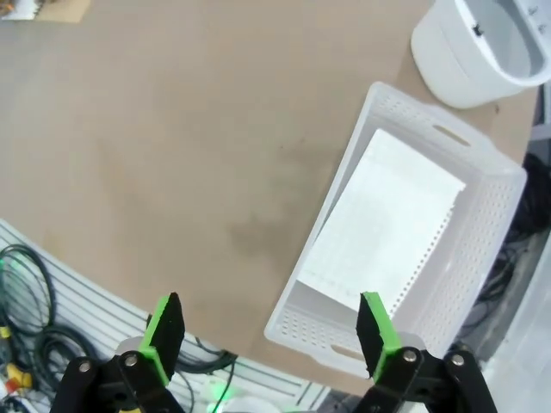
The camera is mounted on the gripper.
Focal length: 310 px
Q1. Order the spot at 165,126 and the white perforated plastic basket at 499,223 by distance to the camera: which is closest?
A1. the white perforated plastic basket at 499,223

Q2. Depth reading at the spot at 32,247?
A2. 562mm

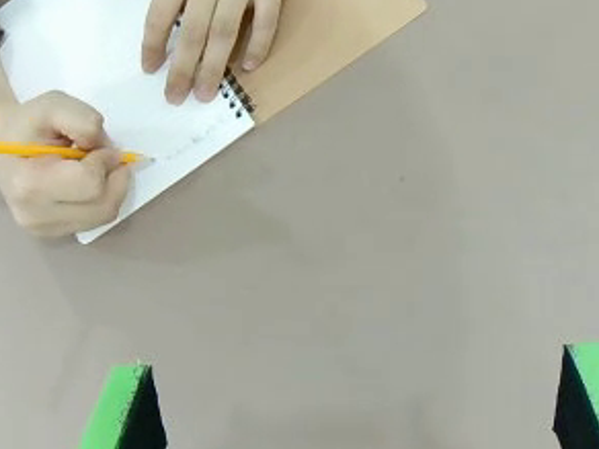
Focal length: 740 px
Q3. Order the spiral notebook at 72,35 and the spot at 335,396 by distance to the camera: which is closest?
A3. the spot at 335,396

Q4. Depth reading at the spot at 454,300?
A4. 424mm

